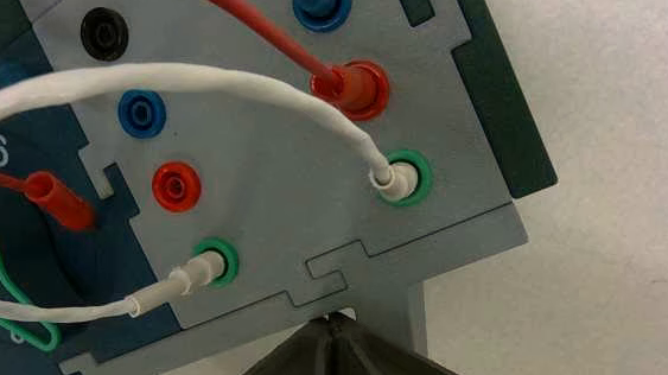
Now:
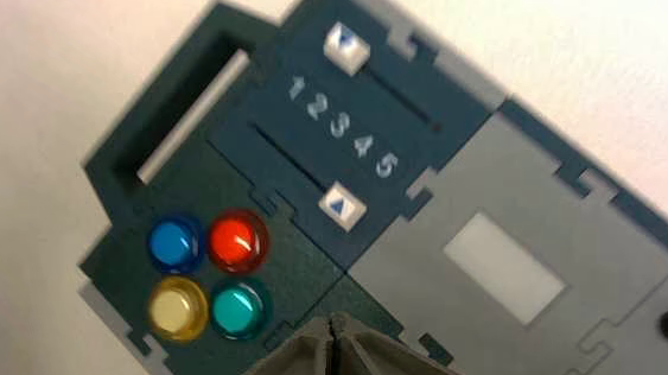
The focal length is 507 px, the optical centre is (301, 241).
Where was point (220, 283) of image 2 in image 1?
out of view
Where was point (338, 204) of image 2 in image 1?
out of view
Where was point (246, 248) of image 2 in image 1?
out of view
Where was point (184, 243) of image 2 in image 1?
out of view
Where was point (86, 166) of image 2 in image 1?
out of view
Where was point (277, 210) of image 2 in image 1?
out of view
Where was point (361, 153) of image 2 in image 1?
out of view
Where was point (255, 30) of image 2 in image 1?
out of view
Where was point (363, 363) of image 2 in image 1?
on the gripper
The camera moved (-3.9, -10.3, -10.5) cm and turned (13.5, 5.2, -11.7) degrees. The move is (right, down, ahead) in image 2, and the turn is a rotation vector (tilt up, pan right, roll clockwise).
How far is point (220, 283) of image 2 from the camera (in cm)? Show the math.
In image 1: out of view, so can't triangulate
Depth by eye ≈ 25.2 cm
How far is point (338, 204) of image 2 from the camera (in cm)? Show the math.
In image 1: out of view, so can't triangulate
Depth by eye ≈ 22.7 cm
